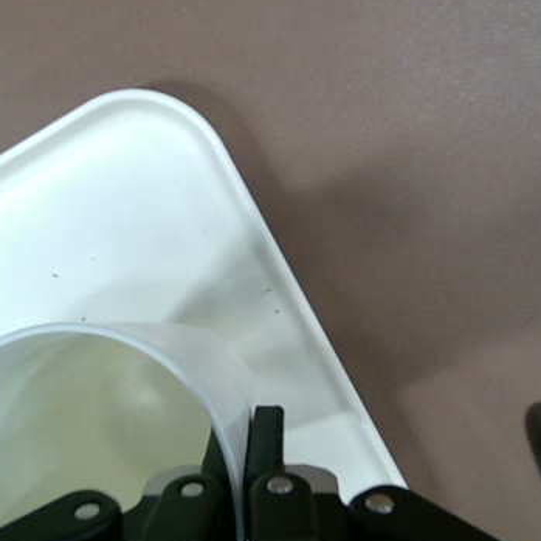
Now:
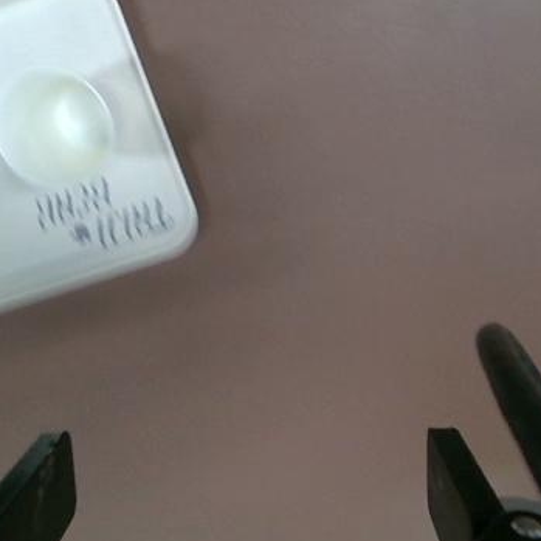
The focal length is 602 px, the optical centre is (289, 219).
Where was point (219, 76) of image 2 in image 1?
[451, 260]
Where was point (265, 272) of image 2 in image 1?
out of view
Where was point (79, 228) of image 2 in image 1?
out of view
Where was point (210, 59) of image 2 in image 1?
[426, 228]
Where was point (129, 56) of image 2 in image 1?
[254, 250]
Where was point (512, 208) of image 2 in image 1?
out of view
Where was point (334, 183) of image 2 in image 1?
out of view
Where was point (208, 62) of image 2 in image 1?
[424, 235]
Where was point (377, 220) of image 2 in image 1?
out of view
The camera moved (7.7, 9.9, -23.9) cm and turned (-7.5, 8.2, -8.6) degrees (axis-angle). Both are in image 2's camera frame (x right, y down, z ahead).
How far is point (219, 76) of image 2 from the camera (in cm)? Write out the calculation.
Same point in image 1: (451, 260)
Lens distortion: small
With the camera's turn undone = (451, 260) rotated by (7.5, -8.2, 8.6) degrees = (360, 198)
Shift in x = 360 - 219 = 141 px
Pixels from centre = 360 - 289 = 71 px
Depth = (focal length * move right - pixels from centre * move ahead) / shift = (602 * 7.7 - 71 * (-23.9)) / 141 = (4635.4 - (-1696.9)) / 141 = 6332.3 / 141 = 44.9 cm
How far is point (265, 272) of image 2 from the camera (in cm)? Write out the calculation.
Same point in image 1: out of view, so can't triangulate
Depth by eye: about 48.9 cm
